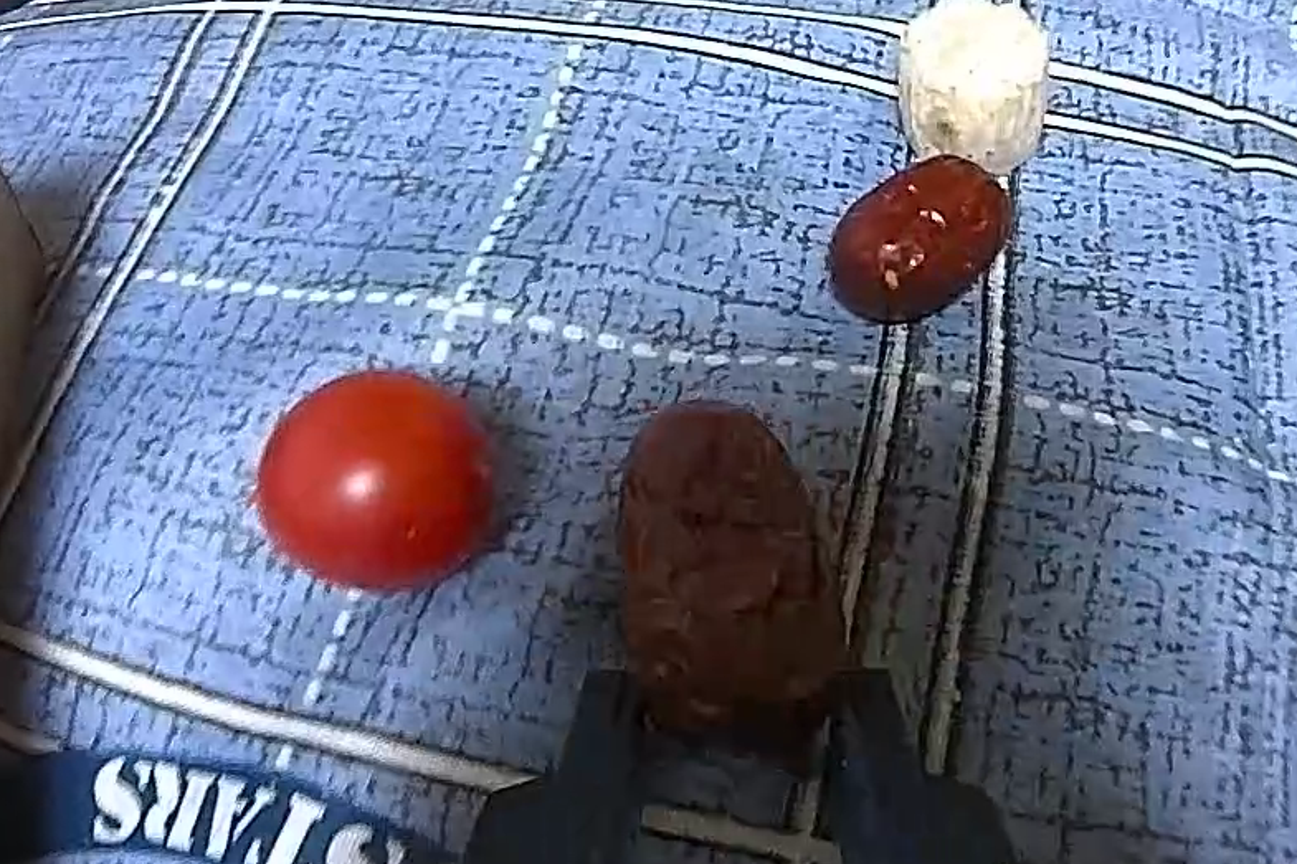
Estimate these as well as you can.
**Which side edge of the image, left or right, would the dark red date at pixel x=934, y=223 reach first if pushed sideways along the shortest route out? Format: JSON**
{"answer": "right"}

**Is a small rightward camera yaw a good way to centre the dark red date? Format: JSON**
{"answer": "yes"}

